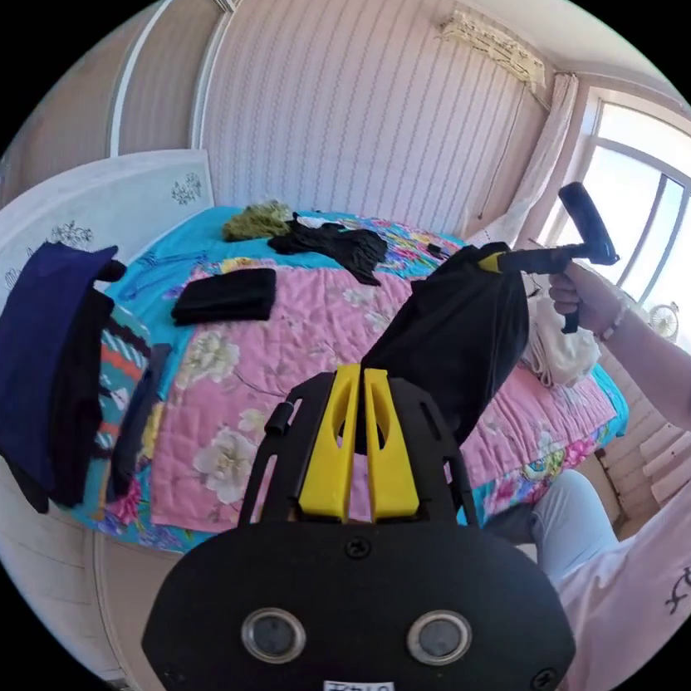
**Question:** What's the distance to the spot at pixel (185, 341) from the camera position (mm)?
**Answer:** It's about 521 millimetres away.

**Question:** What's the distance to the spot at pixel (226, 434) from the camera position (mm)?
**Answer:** It's about 362 millimetres away.

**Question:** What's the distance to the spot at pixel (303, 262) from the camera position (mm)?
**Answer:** It's about 928 millimetres away.

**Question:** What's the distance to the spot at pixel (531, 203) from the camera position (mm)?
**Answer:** It's about 1412 millimetres away.

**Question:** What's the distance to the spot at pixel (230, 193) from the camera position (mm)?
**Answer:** It's about 1487 millimetres away.

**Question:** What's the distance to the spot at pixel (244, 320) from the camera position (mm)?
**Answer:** It's about 603 millimetres away.

